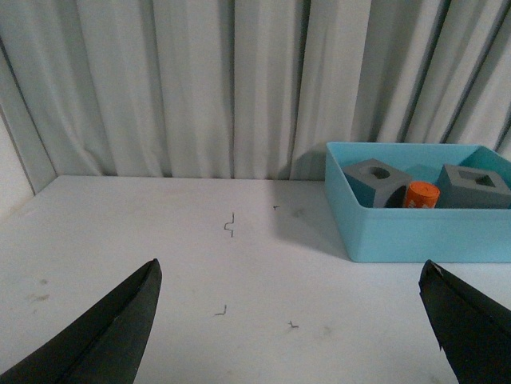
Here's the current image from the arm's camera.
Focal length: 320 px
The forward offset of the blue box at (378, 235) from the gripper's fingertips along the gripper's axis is 11 inches.
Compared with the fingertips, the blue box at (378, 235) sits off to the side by 6 inches right.
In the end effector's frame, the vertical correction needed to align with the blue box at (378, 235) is 8 inches down.
